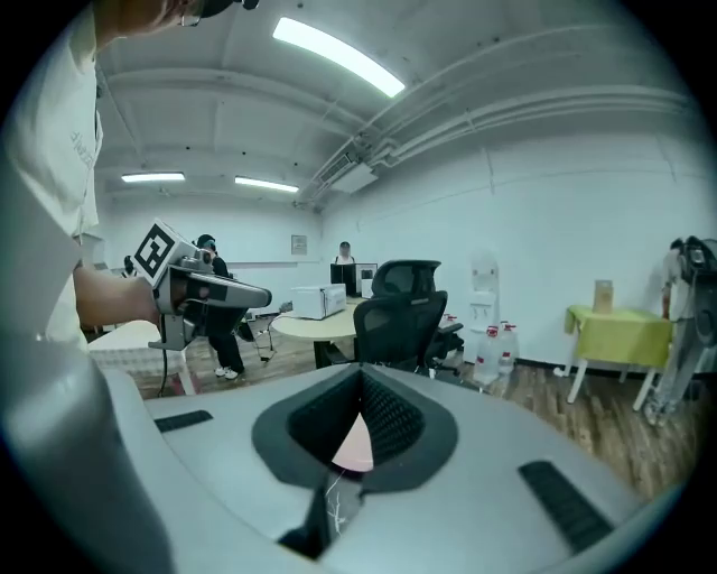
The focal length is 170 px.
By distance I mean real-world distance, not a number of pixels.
Let me check the distance from pixel <351, 155> to pixel <366, 196>. -> 1.03 metres.
Please verify whether the lens is less than 5.6 metres from pixel <260, 173>. (Y/N) -> Y.
How much distance separates the camera from pixel <487, 194>? -> 1.61 metres.
